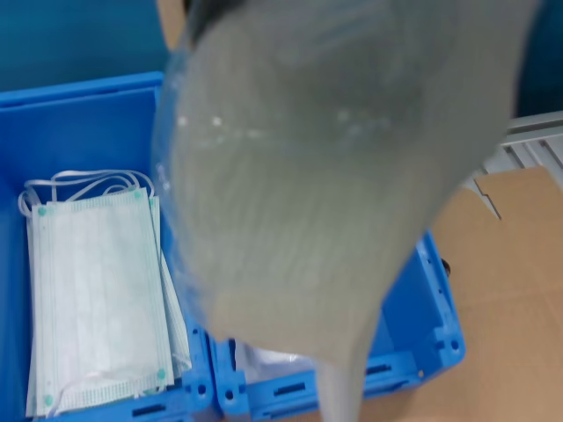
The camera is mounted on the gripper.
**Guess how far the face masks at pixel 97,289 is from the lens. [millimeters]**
432 millimeters, roughly.

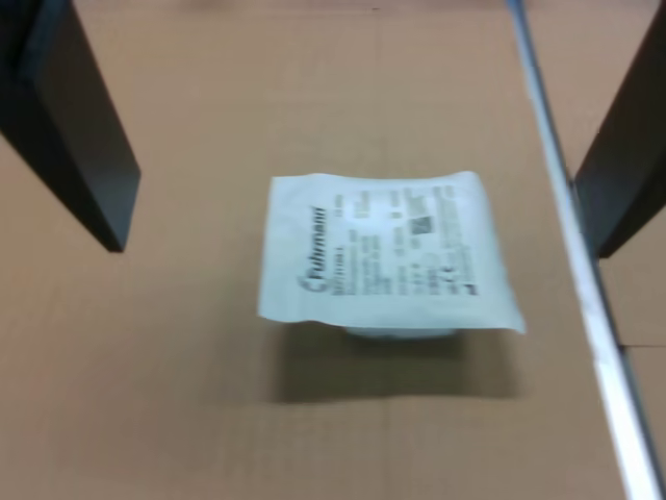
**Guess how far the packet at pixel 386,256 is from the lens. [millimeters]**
232 millimeters, roughly.

